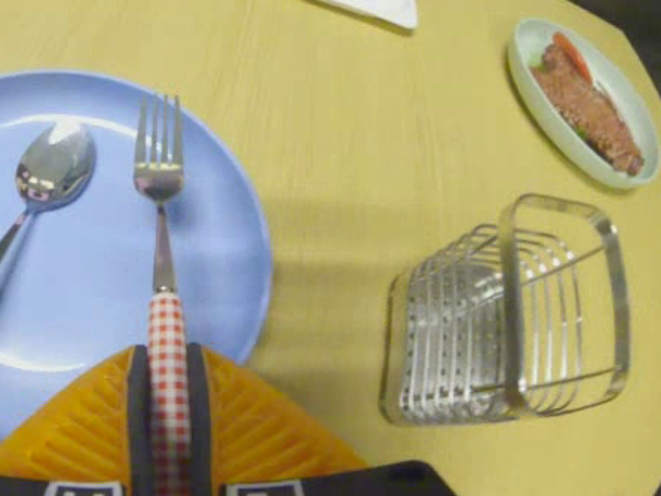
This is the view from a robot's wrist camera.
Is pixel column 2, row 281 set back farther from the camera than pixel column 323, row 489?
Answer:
Yep
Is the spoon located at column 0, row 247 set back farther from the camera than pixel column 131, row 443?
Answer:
Yep
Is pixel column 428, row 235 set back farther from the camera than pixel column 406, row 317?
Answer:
Yep
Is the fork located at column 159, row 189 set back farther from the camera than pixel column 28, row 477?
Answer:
Yep
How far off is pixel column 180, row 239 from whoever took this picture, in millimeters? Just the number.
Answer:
231
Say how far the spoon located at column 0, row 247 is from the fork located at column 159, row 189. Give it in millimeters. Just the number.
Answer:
83
